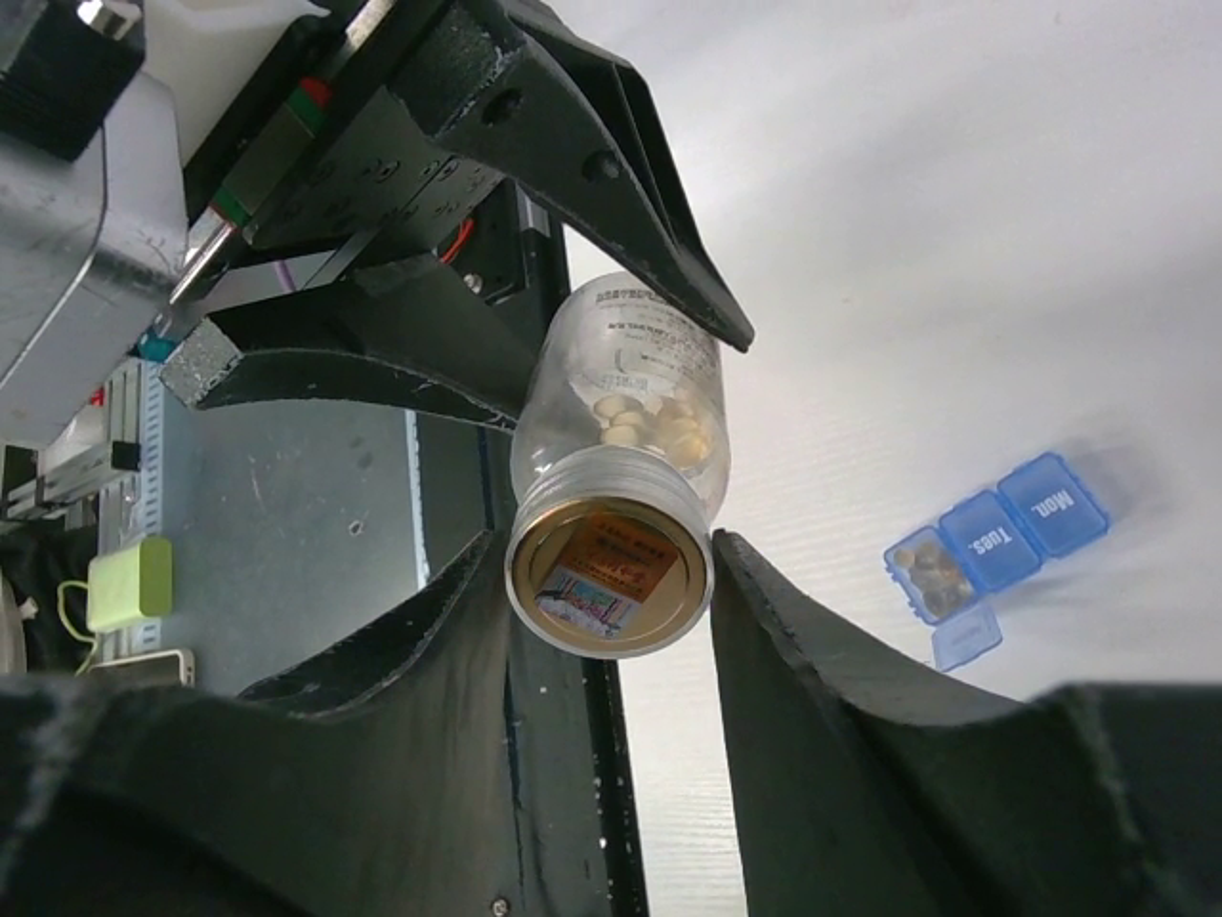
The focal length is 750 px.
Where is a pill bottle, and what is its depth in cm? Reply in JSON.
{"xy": [621, 444], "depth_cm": 15.6}
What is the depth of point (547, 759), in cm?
44.1
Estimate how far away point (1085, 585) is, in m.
0.313
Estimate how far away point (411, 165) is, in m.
0.155
